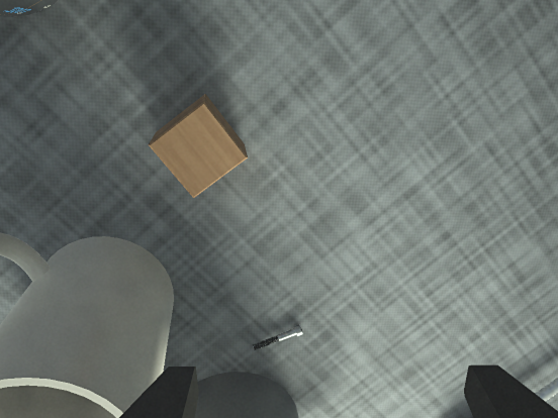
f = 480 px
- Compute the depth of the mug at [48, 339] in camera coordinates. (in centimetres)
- About 17.0 cm.
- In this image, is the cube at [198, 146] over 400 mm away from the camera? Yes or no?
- no
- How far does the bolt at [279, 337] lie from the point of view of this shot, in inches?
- I'd estimate 11.3 in.
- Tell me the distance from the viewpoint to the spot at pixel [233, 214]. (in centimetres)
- It's about 26.3 cm away.
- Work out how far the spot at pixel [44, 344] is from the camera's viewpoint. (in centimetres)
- Close to 16.7 cm.
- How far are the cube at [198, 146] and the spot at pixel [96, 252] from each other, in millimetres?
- Straight line: 77 mm.
